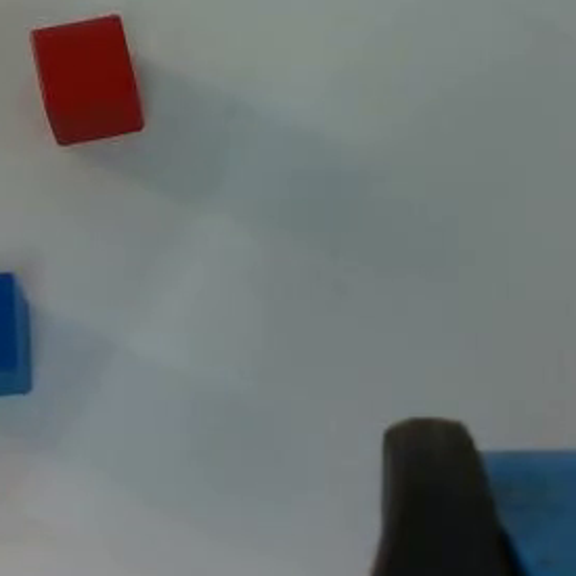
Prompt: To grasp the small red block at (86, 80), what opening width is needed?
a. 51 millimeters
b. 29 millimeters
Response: b

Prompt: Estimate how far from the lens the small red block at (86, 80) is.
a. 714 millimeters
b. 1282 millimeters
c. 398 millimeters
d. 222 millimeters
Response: c

